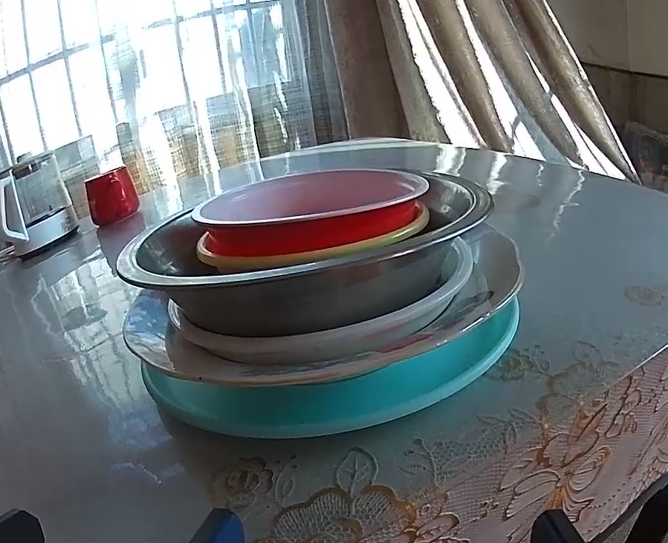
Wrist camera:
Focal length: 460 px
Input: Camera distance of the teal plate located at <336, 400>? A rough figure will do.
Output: 16 centimetres
